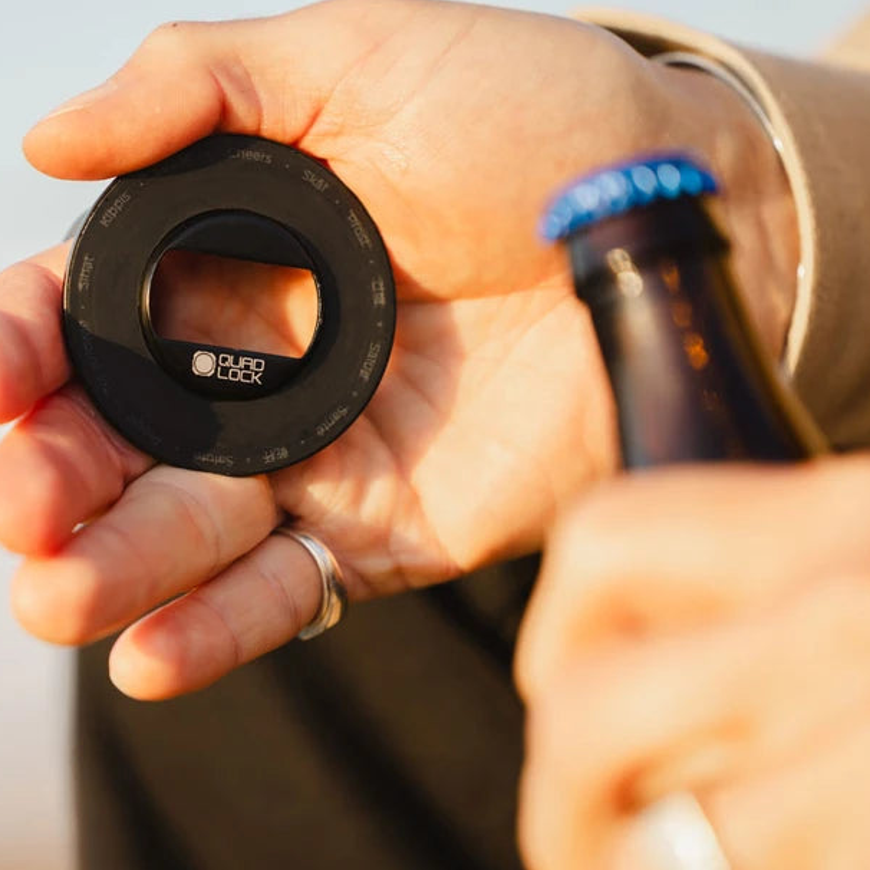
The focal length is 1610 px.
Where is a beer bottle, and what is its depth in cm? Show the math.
Location: (672, 319)
Edge pixels: (603, 170), (738, 460)
Apparent size = sqrt((738 - 603)**2 + (460 - 170)**2) = 320 px
Physical size ~ 5.4 cm
Distance = focal length * physical size / apparent size = 1610 * 5.4 / 320 = 27.2 cm
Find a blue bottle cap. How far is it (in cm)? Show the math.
Location: (623, 191)
Edge pixels: (541, 220), (704, 167)
Apparent size = sqrt((704 - 541)**2 + (220 - 167)**2) = 171 px
Physical size ~ 2.9 cm
Distance = focal length * physical size / apparent size = 1610 * 2.9 / 171 = 27.3 cm
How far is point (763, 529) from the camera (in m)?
0.245
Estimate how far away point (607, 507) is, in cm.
24.9
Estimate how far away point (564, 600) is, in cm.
24.9
